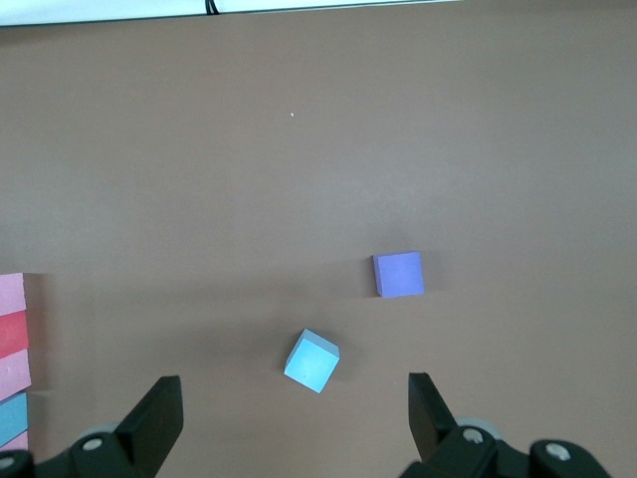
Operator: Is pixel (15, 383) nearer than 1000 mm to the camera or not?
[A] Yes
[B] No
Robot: [A] Yes
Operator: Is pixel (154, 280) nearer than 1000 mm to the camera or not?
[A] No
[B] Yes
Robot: [B] Yes
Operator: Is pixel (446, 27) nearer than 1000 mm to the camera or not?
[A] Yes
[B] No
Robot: [A] Yes
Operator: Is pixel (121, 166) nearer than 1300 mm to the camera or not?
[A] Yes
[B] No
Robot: [A] Yes
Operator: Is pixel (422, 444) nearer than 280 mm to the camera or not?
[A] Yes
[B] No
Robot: [A] Yes
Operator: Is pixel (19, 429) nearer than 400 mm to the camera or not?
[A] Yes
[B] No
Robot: [B] No
